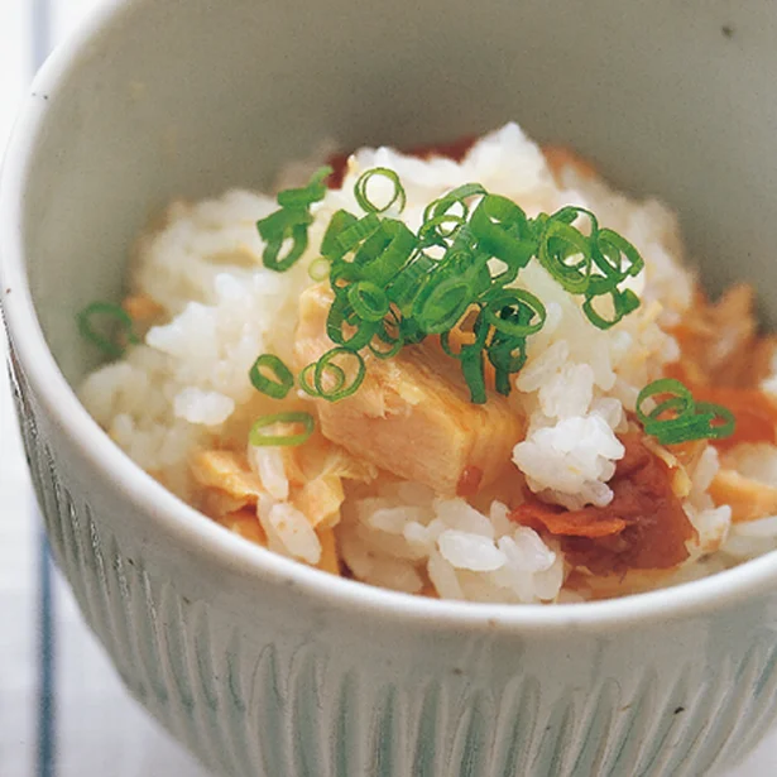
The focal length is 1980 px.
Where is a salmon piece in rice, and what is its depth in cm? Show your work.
Position in the image: (412, 412)
Edges: (296, 341), (503, 468)
Size in pixels = sqrt((503 - 296)**2 + (468 - 341)**2) = 243 px
True size ~ 2.9 cm
Distance from the camera = focal length * true size / size in pixels = 1980 * 2.9 / 243 = 23.6 cm
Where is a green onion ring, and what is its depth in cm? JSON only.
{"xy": [521, 305], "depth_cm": 23.8}
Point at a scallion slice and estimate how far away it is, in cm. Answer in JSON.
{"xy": [282, 437], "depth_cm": 24.2}
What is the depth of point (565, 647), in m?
0.194
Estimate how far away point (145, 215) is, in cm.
27.1
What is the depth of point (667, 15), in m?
0.276
